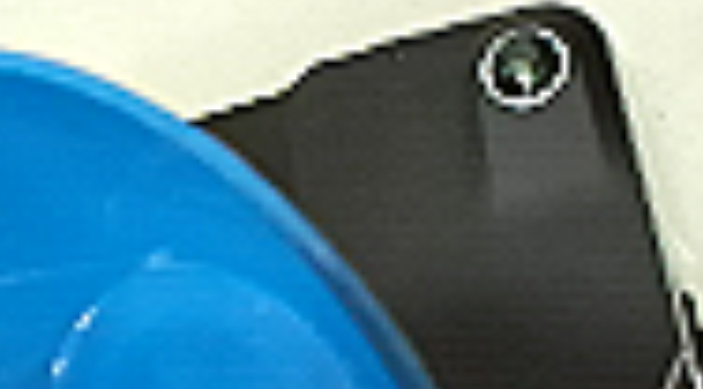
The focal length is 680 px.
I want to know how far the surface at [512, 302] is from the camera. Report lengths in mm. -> Roughly 418 mm from the viewpoint.
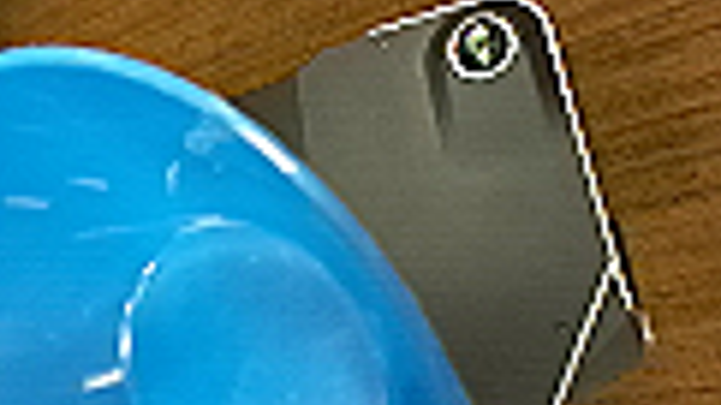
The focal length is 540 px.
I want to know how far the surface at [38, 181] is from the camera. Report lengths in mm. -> Roughly 157 mm from the viewpoint.
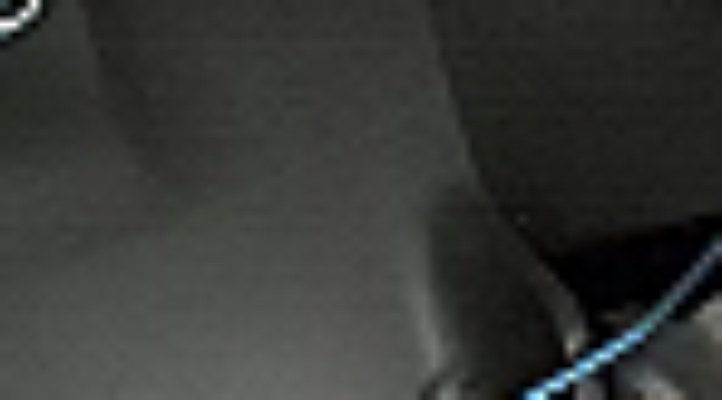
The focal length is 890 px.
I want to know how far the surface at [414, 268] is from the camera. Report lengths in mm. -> Roughly 356 mm from the viewpoint.
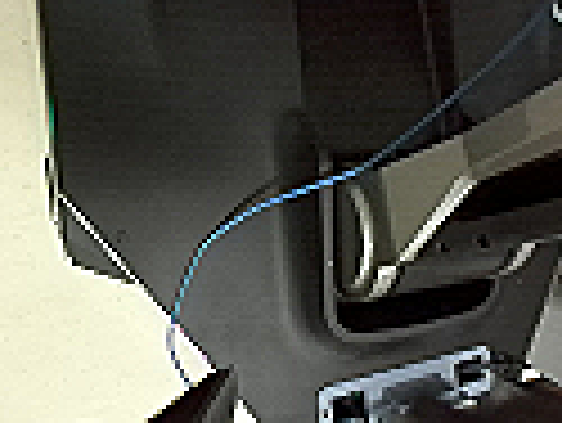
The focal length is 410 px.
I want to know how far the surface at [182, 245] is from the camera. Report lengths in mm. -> Roughly 371 mm from the viewpoint.
